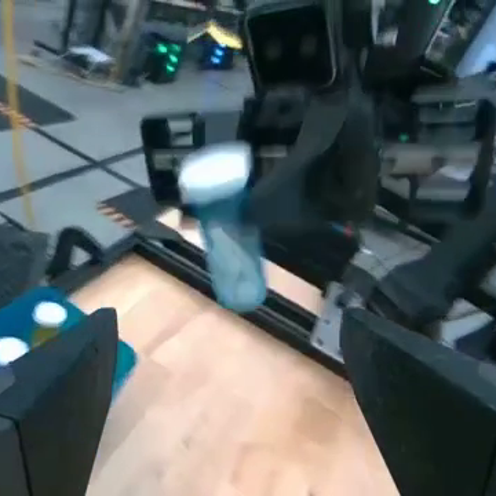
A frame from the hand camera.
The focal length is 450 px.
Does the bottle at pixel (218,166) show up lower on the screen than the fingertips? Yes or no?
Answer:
No.
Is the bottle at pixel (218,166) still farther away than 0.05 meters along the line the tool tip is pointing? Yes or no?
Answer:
Yes.
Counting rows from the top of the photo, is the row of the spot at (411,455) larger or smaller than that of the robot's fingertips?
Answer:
Larger.
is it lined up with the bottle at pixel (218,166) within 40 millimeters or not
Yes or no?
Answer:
Yes.
